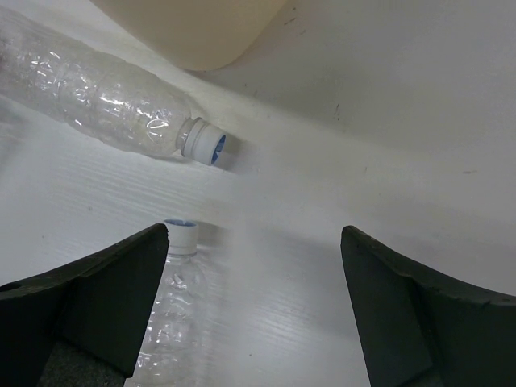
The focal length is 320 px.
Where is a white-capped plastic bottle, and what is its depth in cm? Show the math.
Pixel: (89, 89)
Edge pixels: (86, 133), (119, 59)
Span in pixels = √((119 - 86)² + (133 - 59)²) = 81 px
True span ≈ 7.1 cm
Distance = focal length × true span / span in pixels = 320 × 7.1 / 81 = 28.0 cm
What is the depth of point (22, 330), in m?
0.063
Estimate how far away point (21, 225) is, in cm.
28.5
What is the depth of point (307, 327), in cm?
27.6
